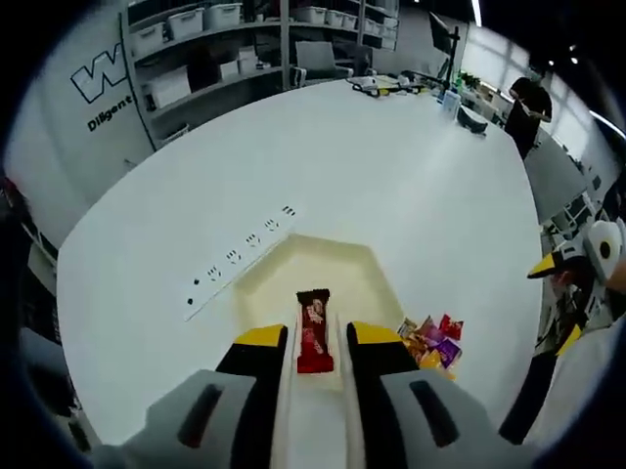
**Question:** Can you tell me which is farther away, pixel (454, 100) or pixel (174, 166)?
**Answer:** pixel (454, 100)

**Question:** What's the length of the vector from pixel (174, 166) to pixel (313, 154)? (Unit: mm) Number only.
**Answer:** 398

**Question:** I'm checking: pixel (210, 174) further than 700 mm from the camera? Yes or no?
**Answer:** no

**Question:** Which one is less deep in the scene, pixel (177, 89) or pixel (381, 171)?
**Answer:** pixel (381, 171)

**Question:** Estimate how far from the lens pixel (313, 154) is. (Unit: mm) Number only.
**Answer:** 472

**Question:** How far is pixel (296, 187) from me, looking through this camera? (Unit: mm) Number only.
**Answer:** 403

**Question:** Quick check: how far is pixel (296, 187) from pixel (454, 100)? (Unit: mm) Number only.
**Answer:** 983

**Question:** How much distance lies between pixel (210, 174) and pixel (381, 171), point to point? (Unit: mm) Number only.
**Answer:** 403

